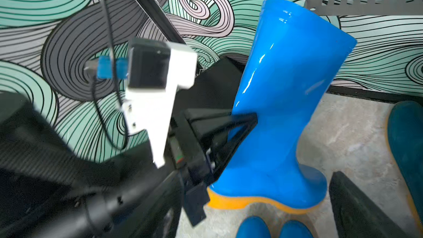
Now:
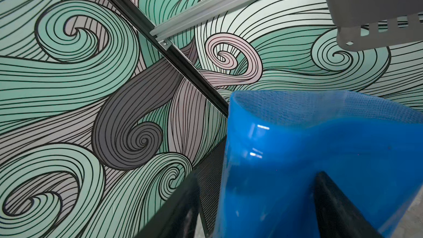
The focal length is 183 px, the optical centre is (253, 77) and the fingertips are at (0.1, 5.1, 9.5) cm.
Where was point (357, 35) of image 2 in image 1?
[319, 3]
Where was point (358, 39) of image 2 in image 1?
[319, 6]
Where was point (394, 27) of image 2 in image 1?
[344, 2]
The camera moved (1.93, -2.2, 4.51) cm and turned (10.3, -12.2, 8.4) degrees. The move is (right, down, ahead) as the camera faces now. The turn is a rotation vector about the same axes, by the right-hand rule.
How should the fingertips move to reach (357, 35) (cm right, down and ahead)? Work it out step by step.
Match in image 1: (319, 3)
Lens distortion: small, but non-square pixels can throw off triangulation
Estimated depth ≈ 16.8 cm
Right of the camera ≈ 9.5 cm
Down from the camera ≈ -3.6 cm
From the fingertips = (right, down, depth) - fingertips = (9.5, -3.6, 16.8) - (0.1, 5.1, 9.5) = (9.4, -8.7, 7.3) cm
Between the fingers? no
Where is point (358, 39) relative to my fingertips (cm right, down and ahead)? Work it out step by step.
Match in image 1: (319, 6)
Lens distortion: small, but non-square pixels can throw off triangulation
Estimated depth ≈ 16.8 cm
Right of the camera ≈ 9.6 cm
Down from the camera ≈ -3.3 cm
From the fingertips = (right, down, depth) - fingertips = (9.6, -3.3, 16.8) - (0.1, 5.1, 9.5) = (9.5, -8.4, 7.3) cm
Between the fingers? no
